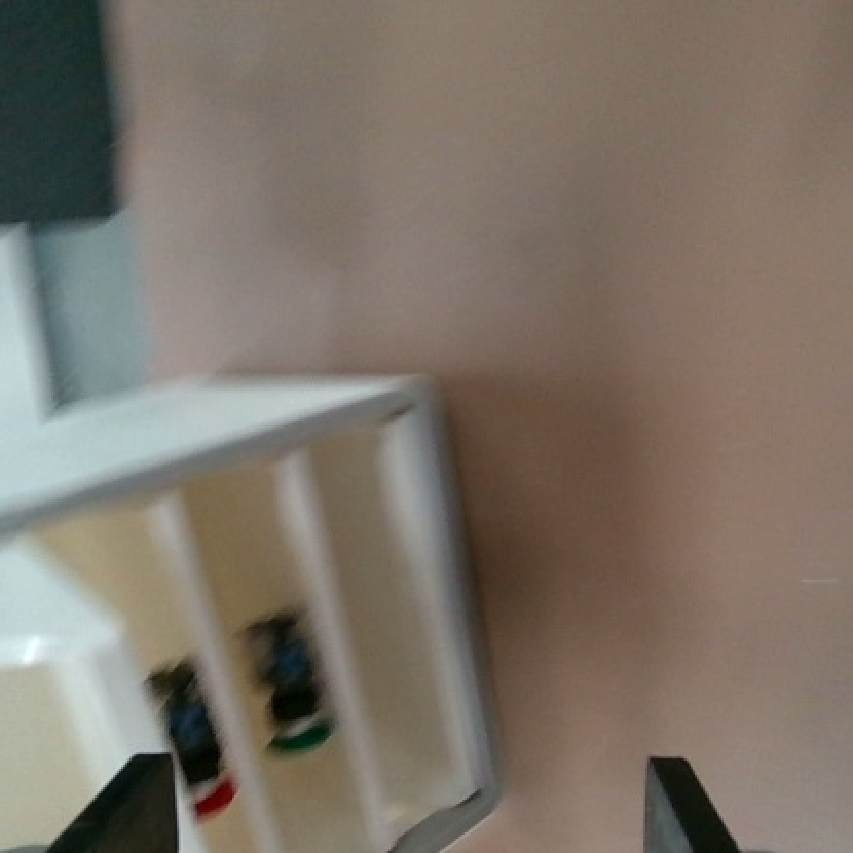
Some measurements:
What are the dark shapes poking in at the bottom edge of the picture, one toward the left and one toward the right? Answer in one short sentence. They are the fingers of the gripper.
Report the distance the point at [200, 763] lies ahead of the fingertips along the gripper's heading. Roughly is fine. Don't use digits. Two hundred thirty-nine millimetres
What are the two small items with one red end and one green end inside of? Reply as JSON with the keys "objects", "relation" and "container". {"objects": "two small items, one with a red end and one with a green end", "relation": "in", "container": "white unit with divided compartments"}
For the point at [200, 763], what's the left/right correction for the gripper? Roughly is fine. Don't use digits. Left: one hundred twenty-five millimetres
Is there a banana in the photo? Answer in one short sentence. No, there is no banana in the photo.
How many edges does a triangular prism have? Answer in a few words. Nine edges
